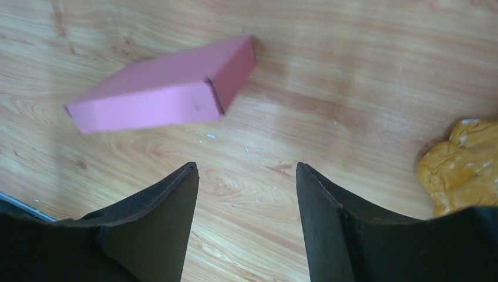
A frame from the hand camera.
Q1. How far does the pink paper box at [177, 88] sit from the gripper fingertips? Round it. Use a full sentence.
A1. The distance separating the pink paper box from the fingertips is 6 centimetres.

